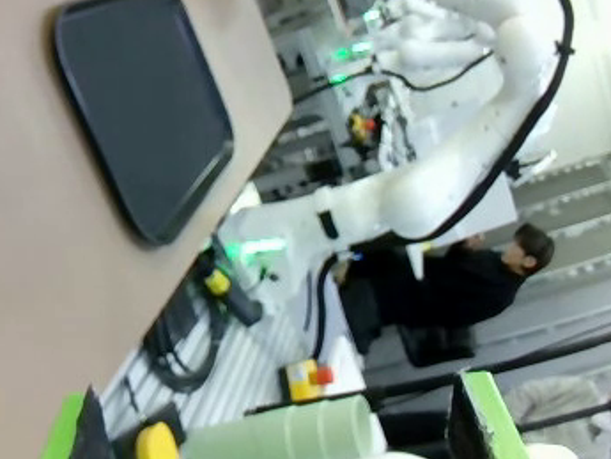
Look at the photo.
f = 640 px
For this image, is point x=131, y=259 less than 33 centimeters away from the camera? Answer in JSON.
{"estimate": false}

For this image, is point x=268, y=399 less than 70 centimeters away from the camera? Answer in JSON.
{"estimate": false}

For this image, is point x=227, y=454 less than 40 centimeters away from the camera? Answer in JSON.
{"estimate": false}

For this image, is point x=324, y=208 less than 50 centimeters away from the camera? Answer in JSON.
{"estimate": false}

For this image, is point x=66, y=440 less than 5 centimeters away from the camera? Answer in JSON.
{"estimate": false}

